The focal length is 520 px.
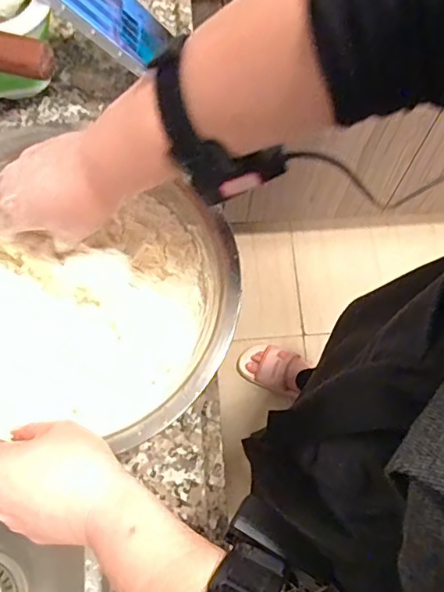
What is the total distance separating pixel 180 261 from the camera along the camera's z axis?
0.460 m

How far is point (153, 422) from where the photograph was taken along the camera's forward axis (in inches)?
14.52

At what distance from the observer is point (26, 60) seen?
41.6 centimetres

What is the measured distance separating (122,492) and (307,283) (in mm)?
1148

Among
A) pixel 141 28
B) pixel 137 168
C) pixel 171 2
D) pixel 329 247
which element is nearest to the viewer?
pixel 137 168

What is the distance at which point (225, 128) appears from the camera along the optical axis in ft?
0.993

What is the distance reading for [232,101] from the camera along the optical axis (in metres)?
0.288

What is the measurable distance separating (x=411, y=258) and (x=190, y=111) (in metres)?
1.278

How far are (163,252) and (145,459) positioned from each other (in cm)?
18.3

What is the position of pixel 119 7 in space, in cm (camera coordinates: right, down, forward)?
(-9.5, -27.0, 52.4)

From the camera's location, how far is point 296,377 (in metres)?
1.214

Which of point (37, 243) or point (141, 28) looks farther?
point (141, 28)

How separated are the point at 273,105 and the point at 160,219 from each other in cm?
20.4

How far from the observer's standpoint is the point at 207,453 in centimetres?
44.0

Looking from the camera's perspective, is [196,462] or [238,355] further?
[238,355]

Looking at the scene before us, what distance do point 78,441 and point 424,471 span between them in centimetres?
22.1

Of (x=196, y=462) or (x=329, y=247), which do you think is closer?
(x=196, y=462)

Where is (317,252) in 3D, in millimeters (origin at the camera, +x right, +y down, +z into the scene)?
(266, -116, 1434)

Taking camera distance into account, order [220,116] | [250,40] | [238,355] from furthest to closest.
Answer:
[238,355], [220,116], [250,40]

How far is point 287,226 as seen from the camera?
1.460 meters

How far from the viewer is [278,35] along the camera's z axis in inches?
10.05

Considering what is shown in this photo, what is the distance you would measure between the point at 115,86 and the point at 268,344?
0.833 metres

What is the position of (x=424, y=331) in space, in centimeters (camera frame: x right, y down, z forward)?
(13.8, 2.5, 34.5)
